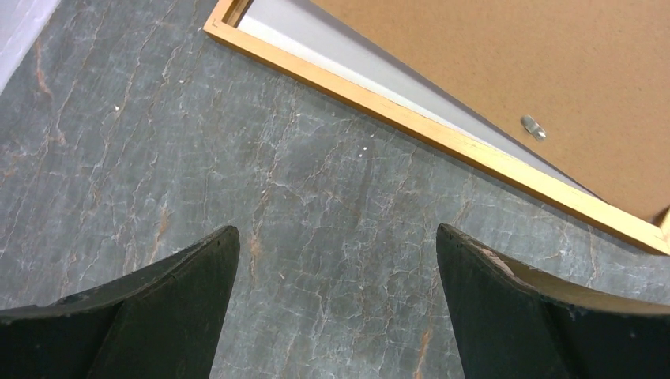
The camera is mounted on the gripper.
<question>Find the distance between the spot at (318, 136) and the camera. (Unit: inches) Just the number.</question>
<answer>13</answer>
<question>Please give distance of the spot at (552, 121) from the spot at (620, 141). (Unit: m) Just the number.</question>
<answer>0.05</answer>
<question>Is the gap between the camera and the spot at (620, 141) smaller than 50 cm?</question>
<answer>Yes</answer>
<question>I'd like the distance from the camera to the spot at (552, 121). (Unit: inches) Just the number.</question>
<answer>11</answer>
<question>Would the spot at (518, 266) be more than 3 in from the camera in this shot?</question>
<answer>Yes</answer>
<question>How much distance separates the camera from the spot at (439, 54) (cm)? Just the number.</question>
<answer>30</answer>
